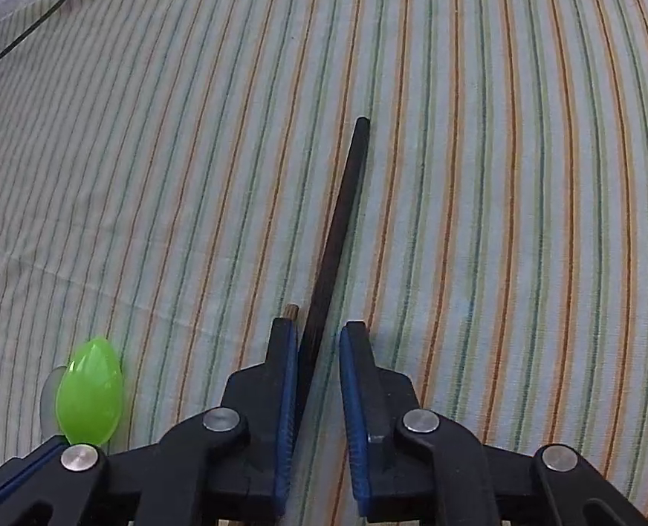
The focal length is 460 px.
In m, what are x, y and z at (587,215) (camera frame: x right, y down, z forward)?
(0.077, -0.012, 0.117)

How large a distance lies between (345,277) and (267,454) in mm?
66

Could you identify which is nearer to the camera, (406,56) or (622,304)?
(622,304)

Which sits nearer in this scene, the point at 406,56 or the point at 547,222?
the point at 547,222

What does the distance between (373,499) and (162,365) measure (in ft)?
0.323

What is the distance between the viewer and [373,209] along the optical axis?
0.137 m

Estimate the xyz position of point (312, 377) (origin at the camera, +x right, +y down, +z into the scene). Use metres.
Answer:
(-0.003, 0.033, 0.130)

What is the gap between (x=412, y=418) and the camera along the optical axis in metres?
0.081

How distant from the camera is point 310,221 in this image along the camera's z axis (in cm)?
14.2

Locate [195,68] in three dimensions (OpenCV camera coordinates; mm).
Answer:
(-53, -79, 171)

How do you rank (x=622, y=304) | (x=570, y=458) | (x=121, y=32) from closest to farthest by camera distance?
(x=570, y=458)
(x=622, y=304)
(x=121, y=32)

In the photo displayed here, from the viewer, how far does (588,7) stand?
128mm

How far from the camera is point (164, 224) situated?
0.515ft

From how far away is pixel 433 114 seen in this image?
0.137 meters

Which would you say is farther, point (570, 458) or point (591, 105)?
point (591, 105)

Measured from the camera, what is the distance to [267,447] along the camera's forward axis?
7.9 centimetres

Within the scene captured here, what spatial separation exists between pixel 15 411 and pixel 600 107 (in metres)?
0.255

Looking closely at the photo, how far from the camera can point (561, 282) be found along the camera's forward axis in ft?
0.380

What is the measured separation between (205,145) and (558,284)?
0.418 feet

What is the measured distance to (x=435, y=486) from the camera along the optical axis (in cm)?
6.6

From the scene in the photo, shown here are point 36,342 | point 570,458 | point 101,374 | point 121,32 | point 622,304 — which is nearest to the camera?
point 570,458

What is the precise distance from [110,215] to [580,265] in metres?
0.166

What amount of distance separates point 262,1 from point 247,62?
3.3 centimetres
